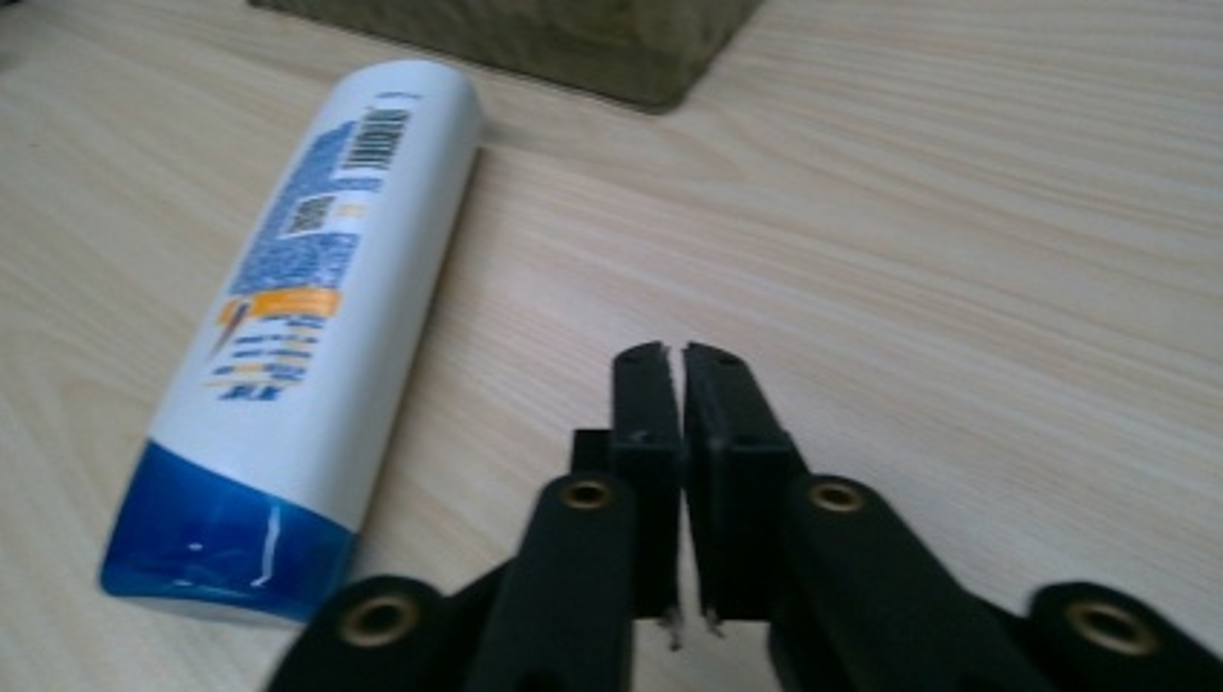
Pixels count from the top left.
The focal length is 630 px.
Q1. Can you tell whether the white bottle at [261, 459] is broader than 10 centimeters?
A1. No

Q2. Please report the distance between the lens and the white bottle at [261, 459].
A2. 0.132 meters

